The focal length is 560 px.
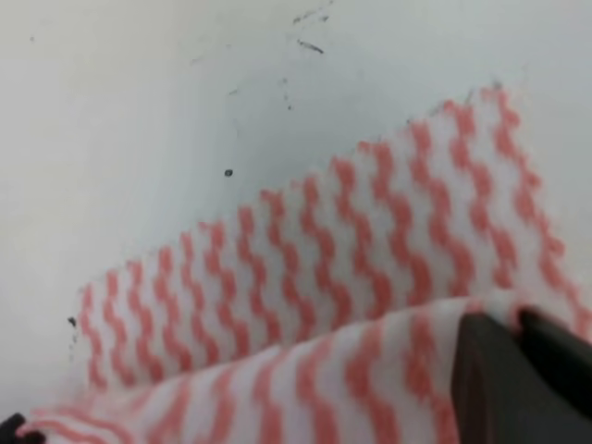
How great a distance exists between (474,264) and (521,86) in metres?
0.06

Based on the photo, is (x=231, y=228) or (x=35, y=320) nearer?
(x=231, y=228)

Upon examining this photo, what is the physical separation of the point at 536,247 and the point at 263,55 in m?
0.13

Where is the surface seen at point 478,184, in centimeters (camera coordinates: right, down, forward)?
(6.1, -1.7, 17.8)

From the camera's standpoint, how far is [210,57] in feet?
0.81

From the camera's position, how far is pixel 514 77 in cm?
18.3

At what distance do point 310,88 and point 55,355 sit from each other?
0.528 feet

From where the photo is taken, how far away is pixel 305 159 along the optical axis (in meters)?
0.21

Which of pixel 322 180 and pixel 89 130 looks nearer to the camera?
pixel 322 180

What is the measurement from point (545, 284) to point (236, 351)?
10.3 cm

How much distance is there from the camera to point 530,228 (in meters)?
0.17

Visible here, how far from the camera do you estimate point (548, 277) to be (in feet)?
0.54

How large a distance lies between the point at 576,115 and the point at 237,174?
12.1cm

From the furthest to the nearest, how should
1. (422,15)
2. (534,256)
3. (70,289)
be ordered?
1. (70,289)
2. (422,15)
3. (534,256)

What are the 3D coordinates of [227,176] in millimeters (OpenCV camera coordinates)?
(-24, -25, 229)

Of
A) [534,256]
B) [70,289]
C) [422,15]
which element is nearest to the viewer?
[534,256]

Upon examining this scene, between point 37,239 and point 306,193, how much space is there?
14.7cm

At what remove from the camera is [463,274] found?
17.4 centimetres

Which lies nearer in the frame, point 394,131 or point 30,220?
point 394,131

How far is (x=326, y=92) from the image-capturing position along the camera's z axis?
0.21 meters

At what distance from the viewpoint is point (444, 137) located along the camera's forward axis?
7.36 inches

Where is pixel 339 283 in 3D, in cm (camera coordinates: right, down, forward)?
(1.8, 1.5, 19.0)

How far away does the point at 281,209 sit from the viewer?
206 mm
